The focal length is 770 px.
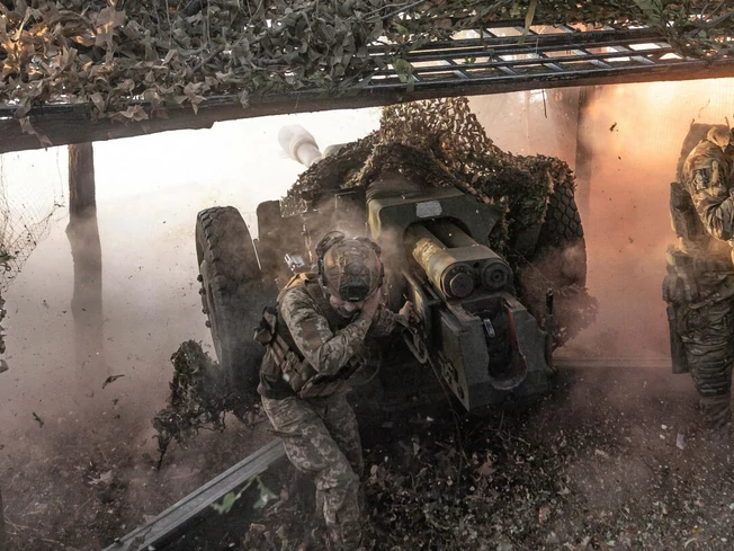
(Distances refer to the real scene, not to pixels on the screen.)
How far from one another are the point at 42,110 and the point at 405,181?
2625 mm

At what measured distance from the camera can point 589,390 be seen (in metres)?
5.87

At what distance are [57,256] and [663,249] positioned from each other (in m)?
8.49

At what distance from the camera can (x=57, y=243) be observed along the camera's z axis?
12351 mm

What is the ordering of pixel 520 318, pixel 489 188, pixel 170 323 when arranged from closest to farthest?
1. pixel 520 318
2. pixel 489 188
3. pixel 170 323

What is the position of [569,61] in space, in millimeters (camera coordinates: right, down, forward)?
(1413, -1494, 5170)

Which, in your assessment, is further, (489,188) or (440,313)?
(489,188)

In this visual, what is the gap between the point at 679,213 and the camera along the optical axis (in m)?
5.20

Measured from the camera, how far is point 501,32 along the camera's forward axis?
7.47 m

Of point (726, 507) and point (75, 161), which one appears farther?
point (75, 161)

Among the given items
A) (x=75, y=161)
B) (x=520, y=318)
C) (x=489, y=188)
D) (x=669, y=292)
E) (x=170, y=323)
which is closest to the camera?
(x=520, y=318)

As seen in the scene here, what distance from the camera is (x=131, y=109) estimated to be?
4.19 m

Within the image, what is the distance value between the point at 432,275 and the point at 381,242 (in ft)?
2.60

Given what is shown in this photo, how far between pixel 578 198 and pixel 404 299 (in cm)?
482

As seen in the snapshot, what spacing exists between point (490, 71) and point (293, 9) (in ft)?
4.82

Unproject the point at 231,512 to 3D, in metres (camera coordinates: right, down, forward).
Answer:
(-0.85, 1.50, 5.06)

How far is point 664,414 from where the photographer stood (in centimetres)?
556

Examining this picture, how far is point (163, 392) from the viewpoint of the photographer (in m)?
8.08

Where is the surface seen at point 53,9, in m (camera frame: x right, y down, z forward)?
(-1.60, -1.37, 4.05)

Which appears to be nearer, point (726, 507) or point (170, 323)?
point (726, 507)

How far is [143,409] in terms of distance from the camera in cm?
776

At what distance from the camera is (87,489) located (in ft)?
20.9

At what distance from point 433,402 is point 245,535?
1525 mm
